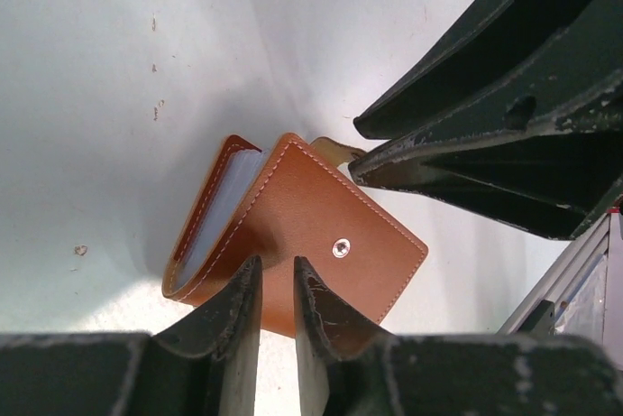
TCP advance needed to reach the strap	5.7 cm.
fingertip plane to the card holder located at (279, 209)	1.6 cm.
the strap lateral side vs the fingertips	Right.
